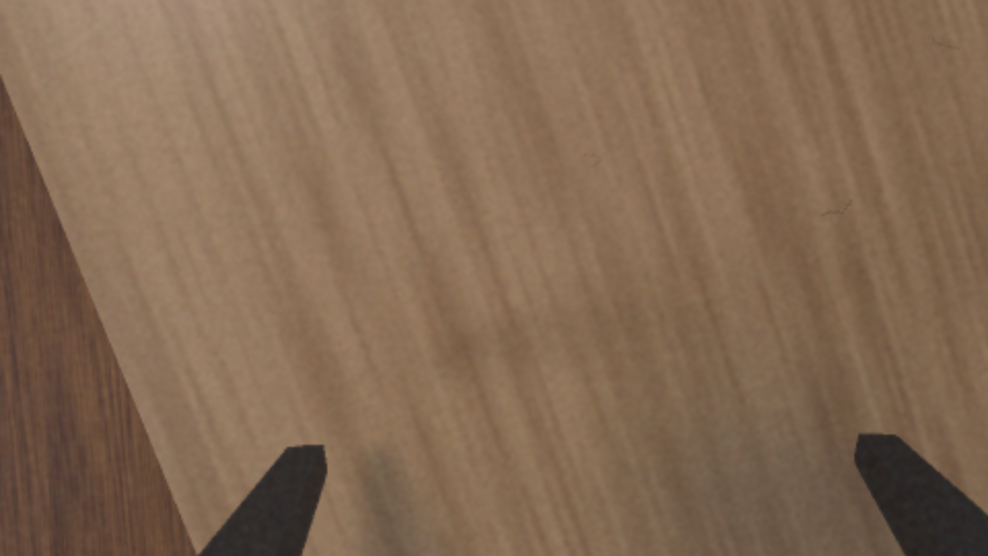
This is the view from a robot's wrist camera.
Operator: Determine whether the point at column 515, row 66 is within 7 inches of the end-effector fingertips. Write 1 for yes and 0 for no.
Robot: 1
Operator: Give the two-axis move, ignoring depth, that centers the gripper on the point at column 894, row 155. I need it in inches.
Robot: right: 2.9 / up: 1.5
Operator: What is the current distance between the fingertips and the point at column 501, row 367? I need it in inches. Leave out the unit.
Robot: 1.3
